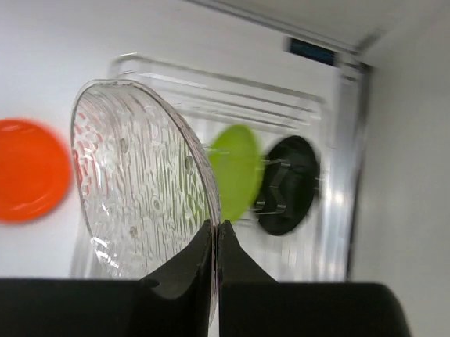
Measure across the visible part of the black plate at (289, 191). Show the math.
Physical size ≈ 14.1 cm
Edge pixels: (278, 234), (303, 138)
Size in the image = √((303 - 278)² + (234 - 138)²) = 99 px
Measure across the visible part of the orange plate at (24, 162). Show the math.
Physical size ≈ 15.0 cm
Edge pixels: (25, 120), (25, 220)
Size in the image = 220 - 120 = 100 px
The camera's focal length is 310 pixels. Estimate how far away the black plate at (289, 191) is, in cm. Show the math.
Depth = focal length × physical size / size in the image = 310 × 14.1 / 99 = 44.2 cm
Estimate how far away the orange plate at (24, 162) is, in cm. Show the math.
Depth = focal length × physical size / size in the image = 310 × 15.0 / 100 = 46.5 cm
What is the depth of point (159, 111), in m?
0.17
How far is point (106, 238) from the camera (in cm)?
21.6
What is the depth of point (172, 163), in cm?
18.0
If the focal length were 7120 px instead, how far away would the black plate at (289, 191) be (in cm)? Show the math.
Depth = focal length × physical size / size in the image = 7120 × 14.1 / 99 = 1014.1 cm
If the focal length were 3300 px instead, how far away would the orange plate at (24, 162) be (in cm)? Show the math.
Depth = focal length × physical size / size in the image = 3300 × 15.0 / 100 = 495.0 cm
